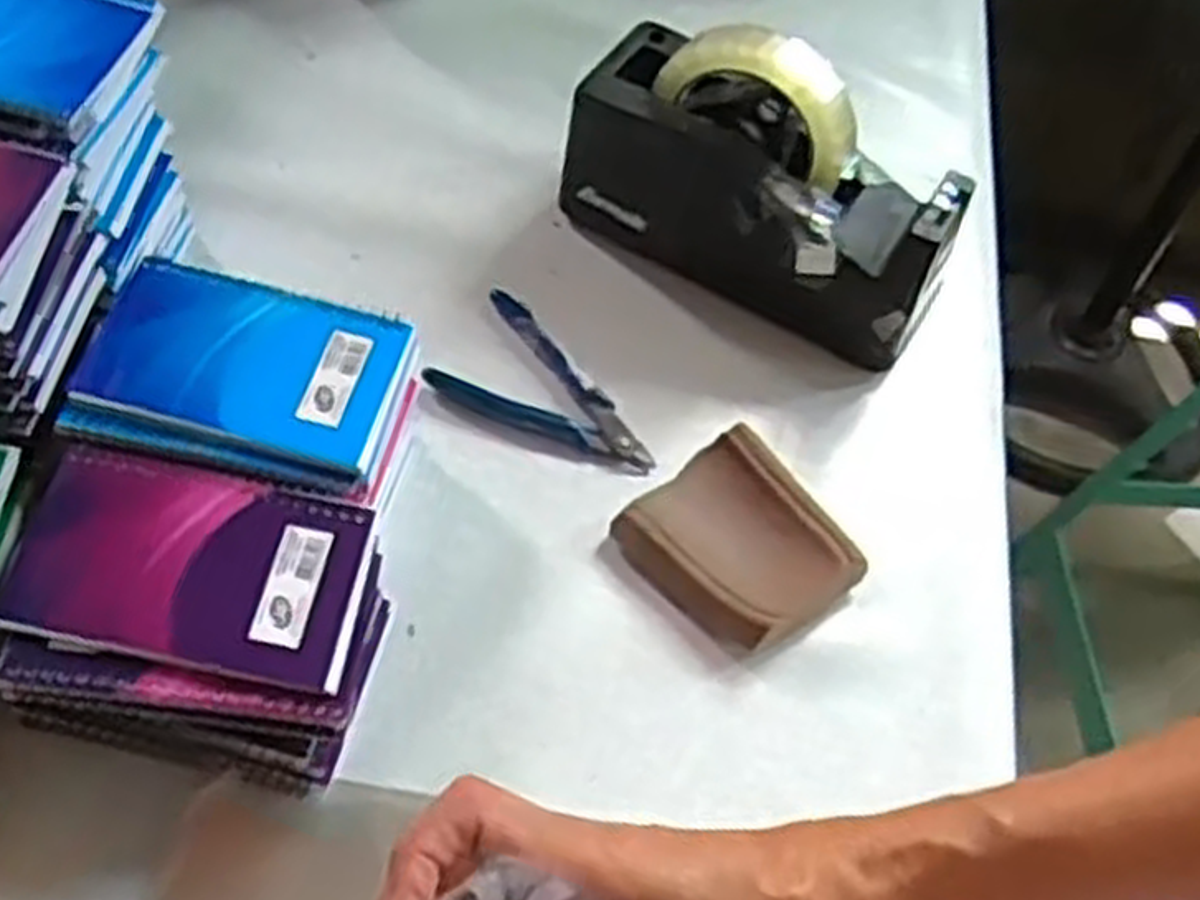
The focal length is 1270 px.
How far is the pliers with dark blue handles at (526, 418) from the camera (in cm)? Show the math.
Endpoints: (422, 371), (654, 465)
Actual size ≈ 12.6 cm
Size in pixels = √((654 - 422)² + (465 - 371)²) = 250 px
Distance from the camera = focal length · actual size / size in pixels = 1270 · 12.6 / 250 = 64.0 cm
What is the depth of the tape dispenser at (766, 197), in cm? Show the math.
Endpoints: (577, 85), (945, 270)
Actual size ≈ 21.2 cm
Size in pixels = √((945 - 577)² + (270 - 85)²) = 412 px
Distance from the camera = focal length · actual size / size in pixels = 1270 · 21.2 / 412 = 65.3 cm
